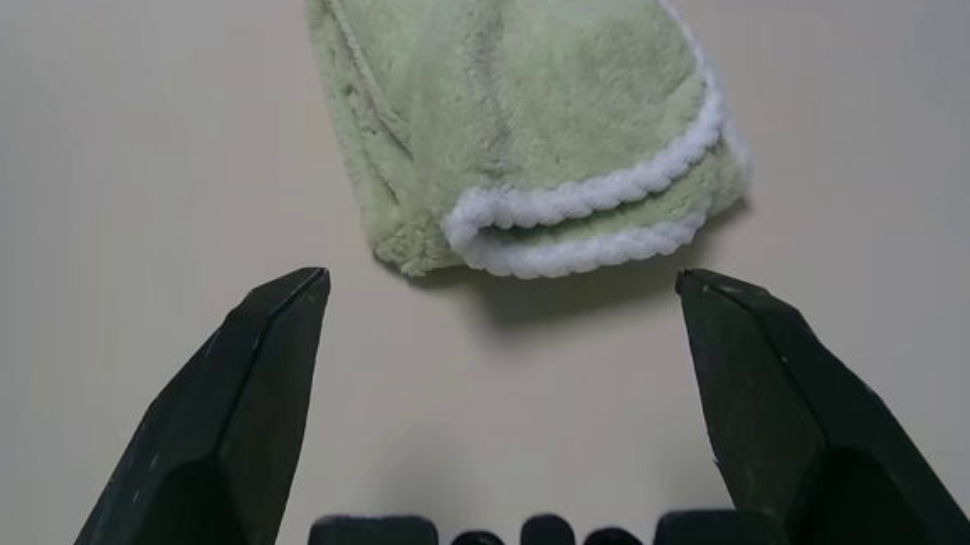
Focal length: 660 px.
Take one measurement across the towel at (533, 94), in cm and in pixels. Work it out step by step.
Real size: about 13.8 cm
Opposite edges: (331, 119), (713, 73)
Size in the image = sqrt((713 - 331)^2 + (119 - 73)^2) = 385 px
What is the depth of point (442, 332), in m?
0.208
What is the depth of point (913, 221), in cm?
25.2
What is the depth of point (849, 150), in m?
0.271
